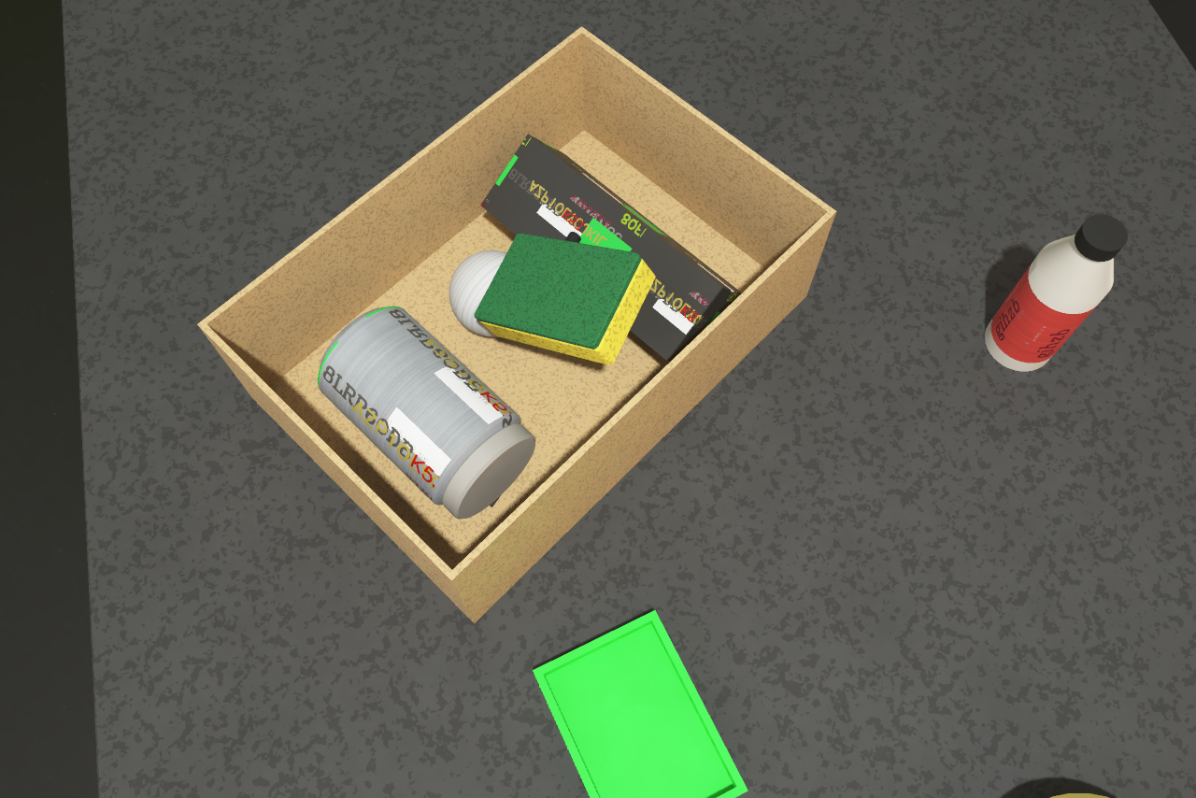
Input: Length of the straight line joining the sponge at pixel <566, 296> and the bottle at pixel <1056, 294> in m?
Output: 0.348
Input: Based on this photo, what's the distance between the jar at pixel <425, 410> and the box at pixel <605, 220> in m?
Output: 0.217
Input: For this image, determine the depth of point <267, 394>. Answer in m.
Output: 0.671
